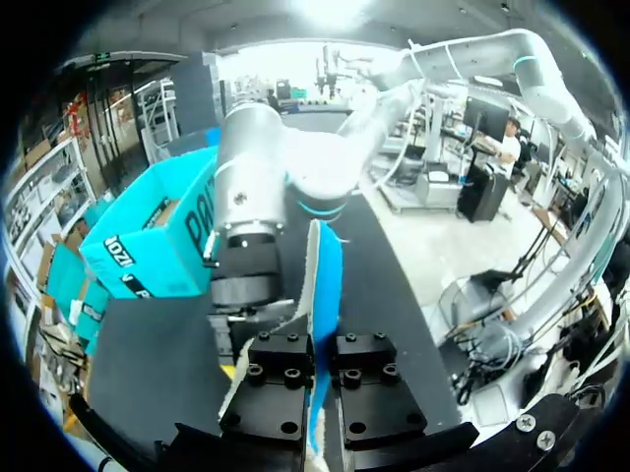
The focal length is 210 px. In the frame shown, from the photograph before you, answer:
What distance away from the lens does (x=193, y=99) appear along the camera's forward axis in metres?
1.35

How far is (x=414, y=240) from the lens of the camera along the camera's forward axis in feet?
4.92

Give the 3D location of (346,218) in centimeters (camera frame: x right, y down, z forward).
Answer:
(6.1, -5.4, 48.4)

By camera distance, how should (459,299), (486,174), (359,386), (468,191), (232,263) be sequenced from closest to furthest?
(359,386)
(232,263)
(459,299)
(486,174)
(468,191)

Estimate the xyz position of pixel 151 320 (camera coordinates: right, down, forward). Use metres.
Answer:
(-0.311, 0.144, 0.265)

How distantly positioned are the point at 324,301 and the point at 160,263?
0.30 m

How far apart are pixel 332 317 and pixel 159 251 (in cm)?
28.5

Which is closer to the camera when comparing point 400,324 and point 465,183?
point 400,324

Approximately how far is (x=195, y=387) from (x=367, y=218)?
0.49 metres

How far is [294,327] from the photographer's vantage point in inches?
3.76

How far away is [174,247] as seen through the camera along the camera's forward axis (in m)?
0.25

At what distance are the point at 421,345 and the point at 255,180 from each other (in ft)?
1.05

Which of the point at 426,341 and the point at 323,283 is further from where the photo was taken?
the point at 426,341

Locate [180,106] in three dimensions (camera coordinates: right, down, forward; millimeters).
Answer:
(-1373, -1321, 1356)

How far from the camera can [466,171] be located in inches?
63.60

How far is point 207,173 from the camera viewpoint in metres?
0.35

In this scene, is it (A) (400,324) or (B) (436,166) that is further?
(B) (436,166)

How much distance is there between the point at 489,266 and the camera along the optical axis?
1.30 metres

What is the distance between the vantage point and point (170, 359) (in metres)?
0.22

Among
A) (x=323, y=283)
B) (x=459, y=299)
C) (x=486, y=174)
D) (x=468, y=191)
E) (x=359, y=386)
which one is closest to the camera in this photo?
(x=359, y=386)

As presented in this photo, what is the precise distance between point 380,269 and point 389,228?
1.30m

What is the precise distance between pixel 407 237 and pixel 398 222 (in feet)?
0.59

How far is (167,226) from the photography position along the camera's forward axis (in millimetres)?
230
